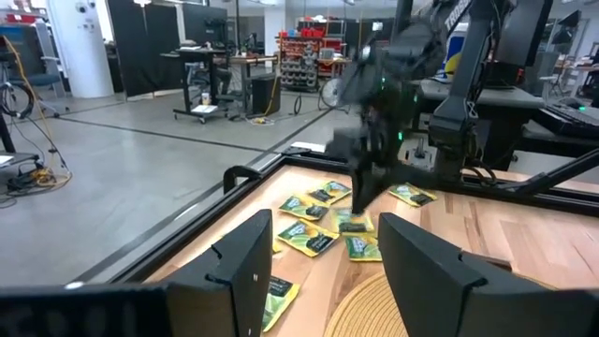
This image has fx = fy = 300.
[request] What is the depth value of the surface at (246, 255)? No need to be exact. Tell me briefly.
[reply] The surface at (246, 255) lies at roughly 7 cm from the camera.
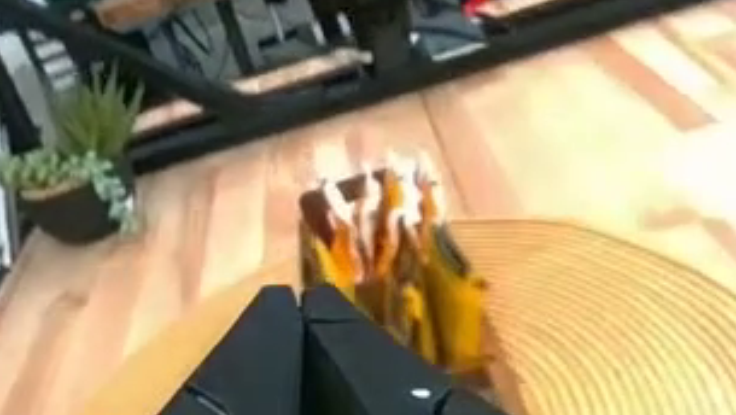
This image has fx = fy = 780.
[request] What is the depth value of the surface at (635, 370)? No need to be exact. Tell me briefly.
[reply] The surface at (635, 370) lies at roughly 37 cm from the camera.
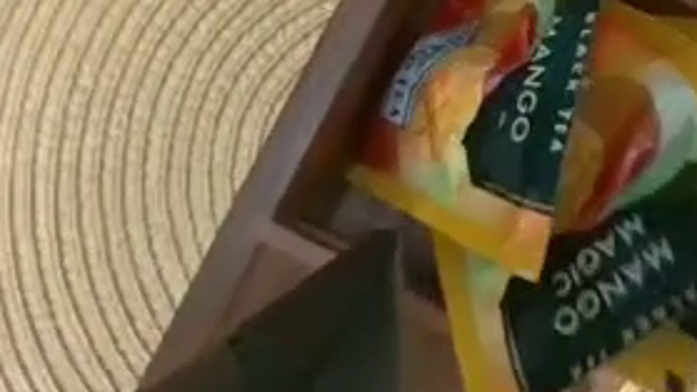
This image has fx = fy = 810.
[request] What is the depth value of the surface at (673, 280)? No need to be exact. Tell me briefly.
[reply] The surface at (673, 280) lies at roughly 12 cm from the camera.
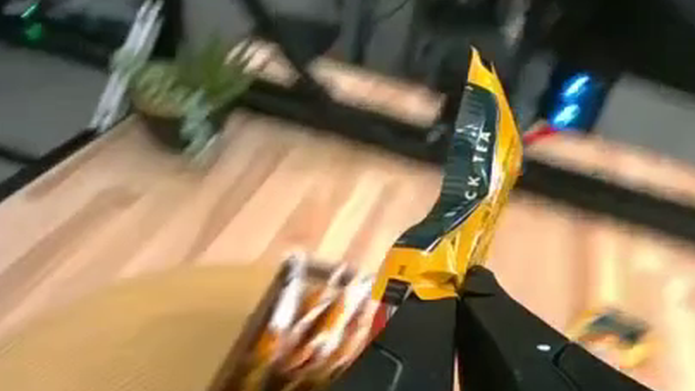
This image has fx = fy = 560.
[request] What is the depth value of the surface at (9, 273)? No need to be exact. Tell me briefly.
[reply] The surface at (9, 273) lies at roughly 47 cm from the camera.
